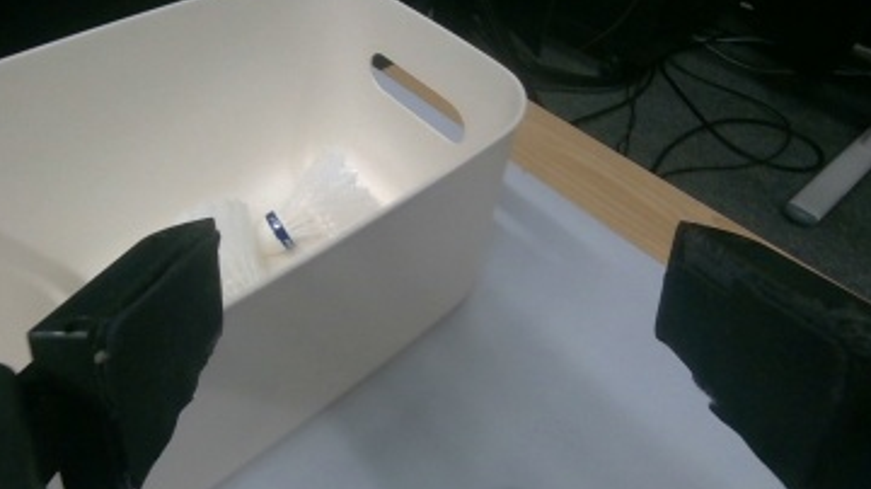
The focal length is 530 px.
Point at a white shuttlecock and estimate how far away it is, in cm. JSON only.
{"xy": [327, 202], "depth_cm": 37.1}
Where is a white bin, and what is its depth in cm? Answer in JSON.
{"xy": [47, 153], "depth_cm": 28.0}
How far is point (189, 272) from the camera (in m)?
0.08
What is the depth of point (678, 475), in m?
0.26
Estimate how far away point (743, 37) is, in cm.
170.4
